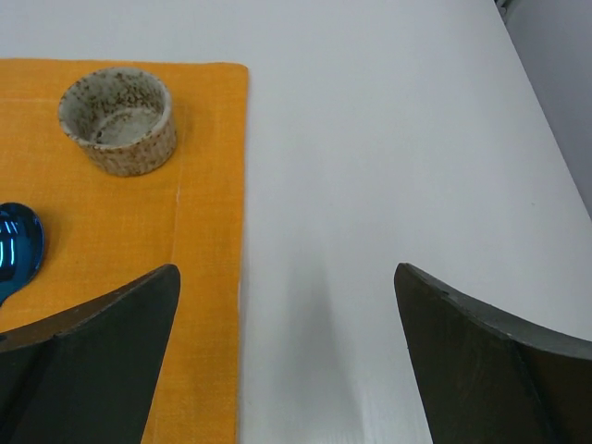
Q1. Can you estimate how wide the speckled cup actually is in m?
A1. About 0.068 meters

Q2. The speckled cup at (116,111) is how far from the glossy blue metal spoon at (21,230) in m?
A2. About 0.113 meters

